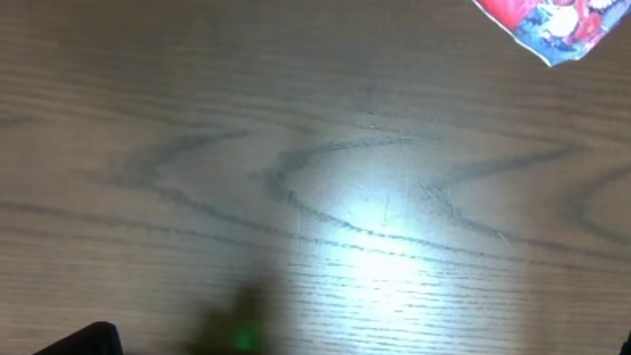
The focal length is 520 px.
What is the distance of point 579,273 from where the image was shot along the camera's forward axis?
35.8 centimetres

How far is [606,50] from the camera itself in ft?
0.994

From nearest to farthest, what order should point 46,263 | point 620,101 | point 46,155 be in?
1. point 620,101
2. point 46,155
3. point 46,263

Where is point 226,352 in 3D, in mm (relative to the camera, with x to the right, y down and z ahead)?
(-68, 137, 415)

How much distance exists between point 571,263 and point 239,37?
0.277 metres

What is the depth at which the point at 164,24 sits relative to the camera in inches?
12.98

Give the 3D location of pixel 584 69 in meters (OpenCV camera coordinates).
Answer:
(0.170, -0.068, 0.309)

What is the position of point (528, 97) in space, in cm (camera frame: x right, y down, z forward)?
(13.7, -5.1, 31.9)

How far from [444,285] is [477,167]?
0.307 ft

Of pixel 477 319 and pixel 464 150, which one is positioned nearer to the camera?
pixel 464 150

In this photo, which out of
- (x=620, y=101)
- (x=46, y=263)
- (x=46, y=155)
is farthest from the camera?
(x=46, y=263)

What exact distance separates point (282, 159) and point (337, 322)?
0.134 m

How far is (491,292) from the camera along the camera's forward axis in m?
0.372

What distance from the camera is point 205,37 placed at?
330 millimetres

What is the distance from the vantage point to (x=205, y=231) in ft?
1.242

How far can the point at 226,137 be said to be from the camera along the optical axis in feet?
1.154

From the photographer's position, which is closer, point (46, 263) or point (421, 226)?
point (421, 226)

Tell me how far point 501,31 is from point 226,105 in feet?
0.594

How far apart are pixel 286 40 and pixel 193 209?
0.136 metres

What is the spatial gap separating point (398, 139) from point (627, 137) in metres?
0.152

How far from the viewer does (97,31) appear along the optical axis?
1.103 ft

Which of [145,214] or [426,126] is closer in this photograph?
[426,126]

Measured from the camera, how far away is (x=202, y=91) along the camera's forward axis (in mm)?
342
